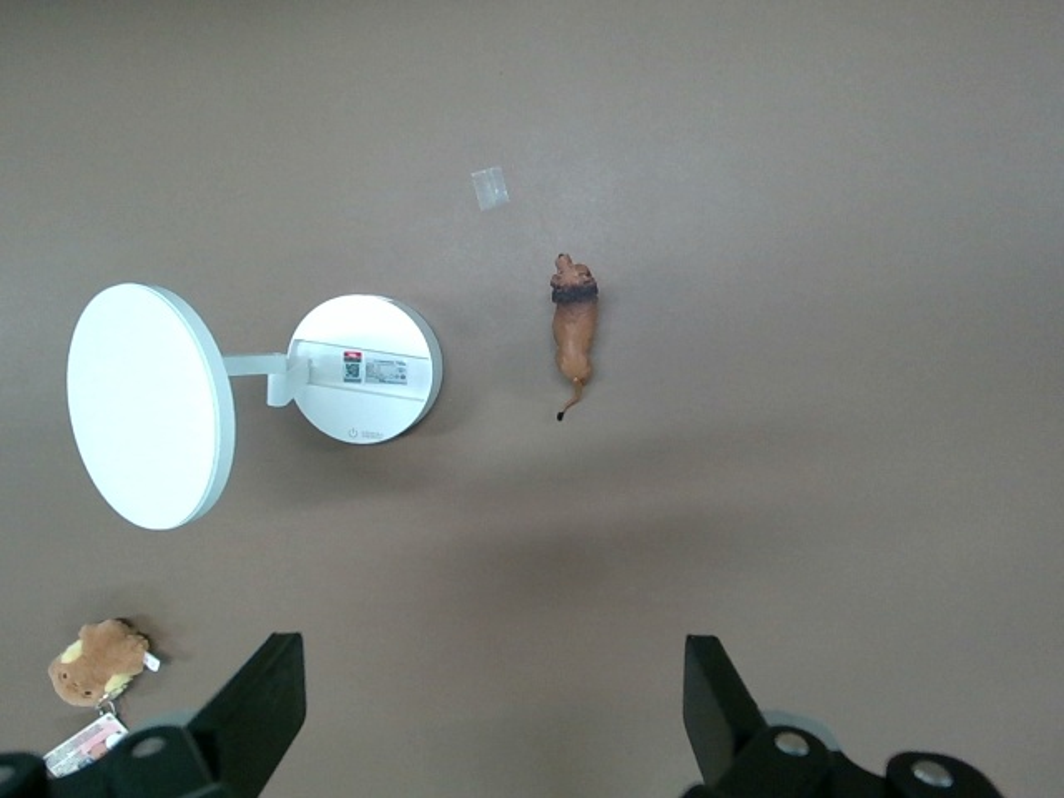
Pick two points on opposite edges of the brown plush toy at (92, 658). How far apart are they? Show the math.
Real span ≈ 5.8 cm
Edges: (74, 643), (125, 687)
Apparent span = sqrt((125 - 74)^2 + (687 - 643)^2) = 67 px
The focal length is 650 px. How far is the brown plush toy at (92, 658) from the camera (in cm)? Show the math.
Depth = focal length * real span / apparent span = 650 * 5.8 / 67 = 56.3 cm
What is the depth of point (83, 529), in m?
0.58
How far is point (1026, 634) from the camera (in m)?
0.53
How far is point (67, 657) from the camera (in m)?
0.56
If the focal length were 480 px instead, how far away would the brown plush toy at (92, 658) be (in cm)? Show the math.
Depth = focal length * real span / apparent span = 480 * 5.8 / 67 = 41.6 cm
